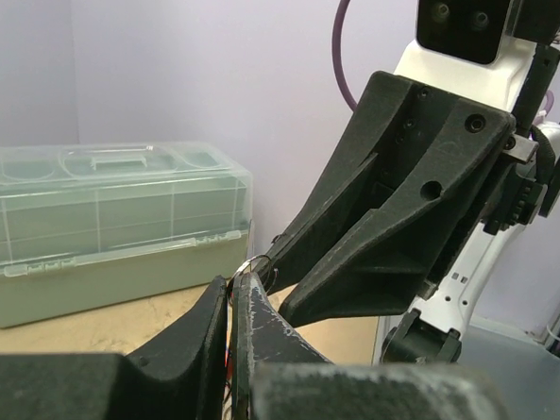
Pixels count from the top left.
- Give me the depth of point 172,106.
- About 81.7 cm from the camera.
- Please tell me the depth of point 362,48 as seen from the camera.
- 67.0 cm.
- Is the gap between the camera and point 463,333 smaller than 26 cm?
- no
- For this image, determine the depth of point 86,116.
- I'd say 89.2 cm.
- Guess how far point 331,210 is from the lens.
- 17.1 cm, roughly.
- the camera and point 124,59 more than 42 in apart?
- no
